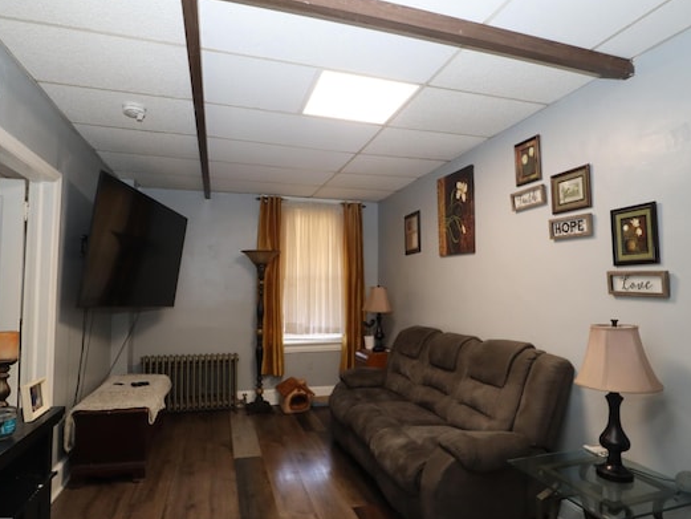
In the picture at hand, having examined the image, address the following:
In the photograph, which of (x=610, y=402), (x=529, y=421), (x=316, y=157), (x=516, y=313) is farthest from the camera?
(x=316, y=157)

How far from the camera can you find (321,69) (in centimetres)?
222

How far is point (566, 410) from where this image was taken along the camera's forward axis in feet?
8.14

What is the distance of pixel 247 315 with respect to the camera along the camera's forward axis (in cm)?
503

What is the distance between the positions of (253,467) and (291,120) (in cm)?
258

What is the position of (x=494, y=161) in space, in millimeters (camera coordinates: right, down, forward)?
(1116, -737, 3174)

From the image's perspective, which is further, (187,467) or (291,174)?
(291,174)

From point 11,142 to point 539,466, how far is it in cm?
301

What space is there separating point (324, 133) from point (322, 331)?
9.25 feet

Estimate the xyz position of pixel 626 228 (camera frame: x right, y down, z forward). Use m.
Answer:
(1.41, -0.15, 2.12)

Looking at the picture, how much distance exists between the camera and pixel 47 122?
2535 mm

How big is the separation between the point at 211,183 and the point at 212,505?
3.10 metres

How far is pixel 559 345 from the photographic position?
8.32 feet

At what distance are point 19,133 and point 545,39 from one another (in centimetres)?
264

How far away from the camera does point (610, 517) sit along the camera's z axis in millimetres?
1608

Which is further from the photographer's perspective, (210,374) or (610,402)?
(210,374)

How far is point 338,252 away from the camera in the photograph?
530 centimetres

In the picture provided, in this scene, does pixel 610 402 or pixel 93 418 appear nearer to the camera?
pixel 610 402

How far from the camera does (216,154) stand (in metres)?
3.58

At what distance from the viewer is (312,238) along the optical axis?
5.23 meters

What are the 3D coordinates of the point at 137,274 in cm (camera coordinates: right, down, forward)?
(-172, 12, 347)

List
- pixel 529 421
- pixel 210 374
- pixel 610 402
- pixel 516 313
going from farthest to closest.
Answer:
pixel 210 374 > pixel 516 313 > pixel 529 421 > pixel 610 402

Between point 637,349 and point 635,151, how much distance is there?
98 centimetres
